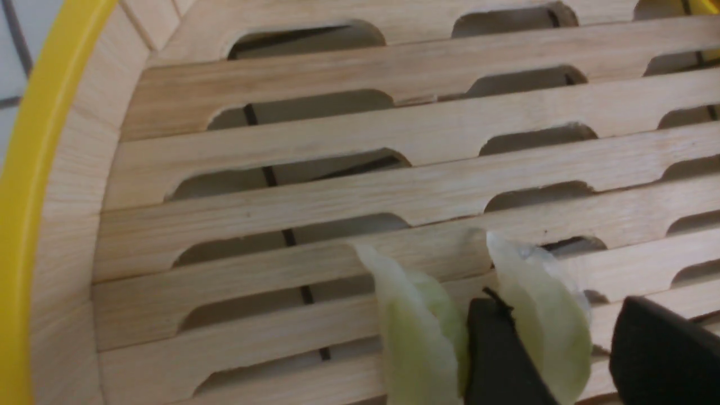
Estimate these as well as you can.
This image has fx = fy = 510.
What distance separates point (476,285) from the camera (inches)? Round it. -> Looks like 5 inches.
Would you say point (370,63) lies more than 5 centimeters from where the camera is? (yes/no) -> Yes
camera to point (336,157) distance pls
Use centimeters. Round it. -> 12 centimeters.
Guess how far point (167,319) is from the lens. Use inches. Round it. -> I'd estimate 4 inches.
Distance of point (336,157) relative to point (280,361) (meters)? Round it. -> roughly 0.05 meters
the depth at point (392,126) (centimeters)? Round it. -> 12 centimeters from the camera.
